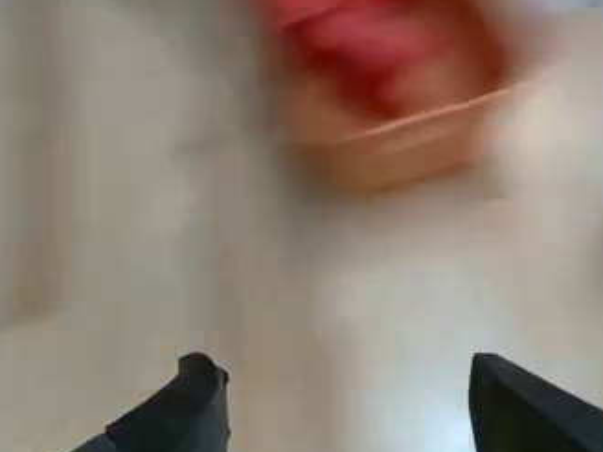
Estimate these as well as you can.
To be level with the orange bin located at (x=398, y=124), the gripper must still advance 23.2 centimeters.
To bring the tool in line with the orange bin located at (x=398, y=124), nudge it right.
